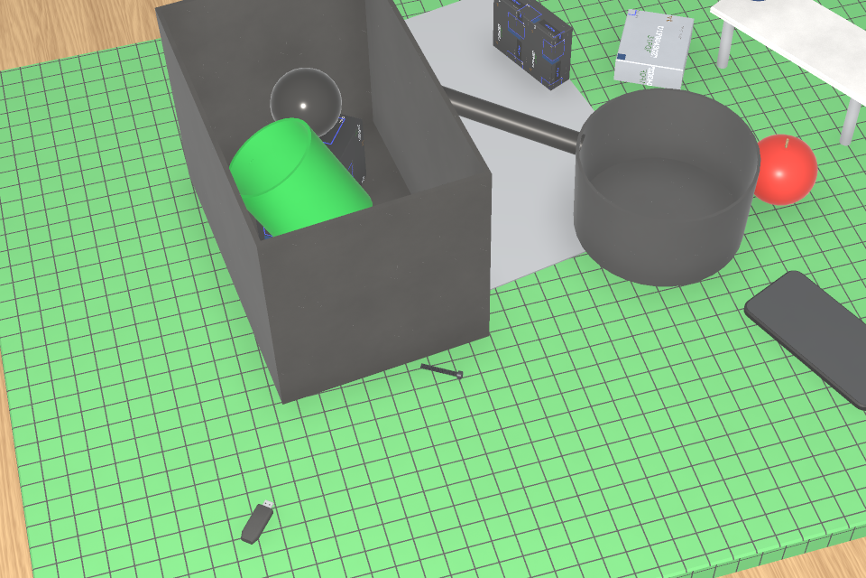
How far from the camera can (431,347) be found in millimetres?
1432

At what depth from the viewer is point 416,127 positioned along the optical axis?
145.6 centimetres

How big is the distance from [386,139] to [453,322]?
25.8 cm

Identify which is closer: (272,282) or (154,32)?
(272,282)

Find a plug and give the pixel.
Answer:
[257,522]

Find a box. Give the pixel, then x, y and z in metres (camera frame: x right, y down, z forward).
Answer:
(533, 40), at (0.103, -0.255, 1.622)

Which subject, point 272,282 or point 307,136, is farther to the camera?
point 307,136

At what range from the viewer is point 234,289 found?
4.906 ft

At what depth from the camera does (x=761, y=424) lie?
4.562 ft

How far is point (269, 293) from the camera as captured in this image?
1.288 meters

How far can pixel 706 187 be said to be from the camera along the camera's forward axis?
155.7 cm

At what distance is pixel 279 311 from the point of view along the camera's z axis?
1.309m

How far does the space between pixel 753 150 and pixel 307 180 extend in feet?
1.413

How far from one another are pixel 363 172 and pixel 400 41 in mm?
185

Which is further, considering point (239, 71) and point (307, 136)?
point (239, 71)

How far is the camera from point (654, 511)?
133.9 centimetres

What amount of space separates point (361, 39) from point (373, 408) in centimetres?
36.9

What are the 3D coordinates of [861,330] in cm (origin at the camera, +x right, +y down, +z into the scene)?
(39.0, 3.8, 144.2)

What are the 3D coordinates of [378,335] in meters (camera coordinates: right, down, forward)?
(-0.048, 0.041, 1.388)
